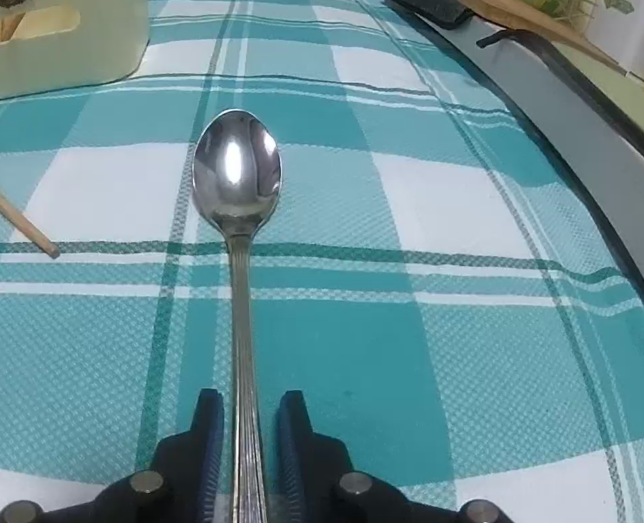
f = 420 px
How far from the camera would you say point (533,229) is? Somewhere near 21.2 cm.
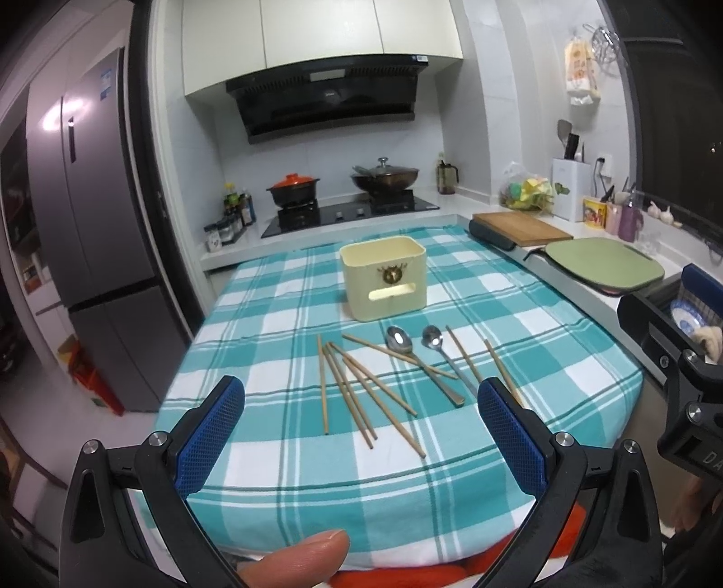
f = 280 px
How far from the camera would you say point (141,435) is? Somewhere near 109.2 cm.
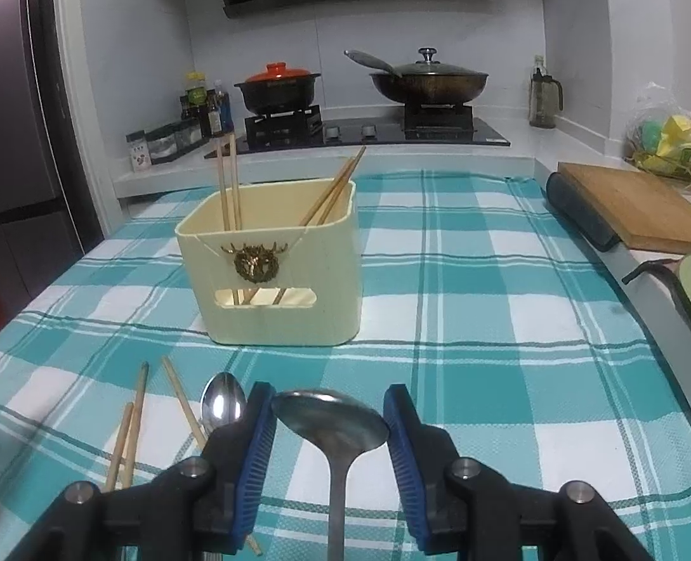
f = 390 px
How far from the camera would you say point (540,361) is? Somewhere near 31.6 cm.
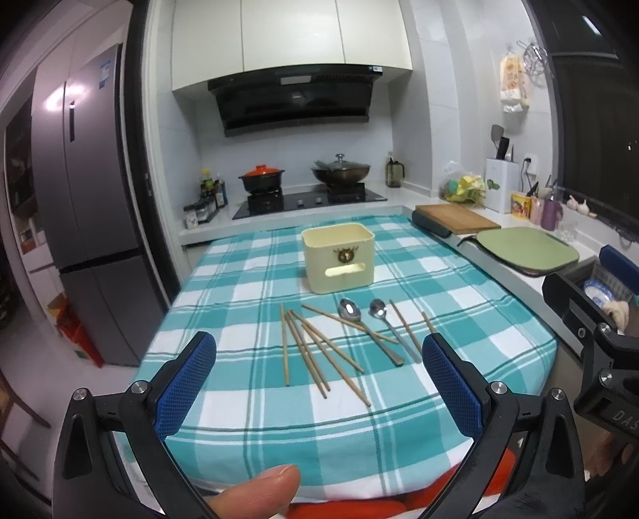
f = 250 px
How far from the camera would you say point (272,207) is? Somewhere near 119.0 cm.
